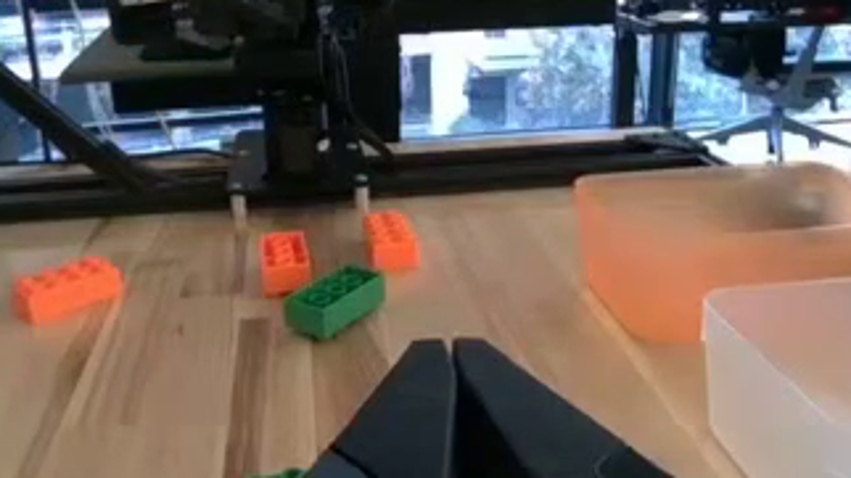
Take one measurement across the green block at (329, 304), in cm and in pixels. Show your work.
Actual size ≈ 6.4 cm
Edge pixels: (293, 327), (379, 275)
Size in the image = √((379 - 293)² + (327 - 275)²) = 100 px
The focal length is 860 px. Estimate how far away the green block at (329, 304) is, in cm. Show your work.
Distance from the camera = focal length × actual size / size in the image = 860 × 6.4 / 100 = 55.0 cm
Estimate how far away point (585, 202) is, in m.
0.563
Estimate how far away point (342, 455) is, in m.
0.073
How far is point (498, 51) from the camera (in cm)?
349.2
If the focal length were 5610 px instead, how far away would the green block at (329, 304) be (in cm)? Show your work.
Distance from the camera = focal length × actual size / size in the image = 5610 × 6.4 / 100 = 359.0 cm
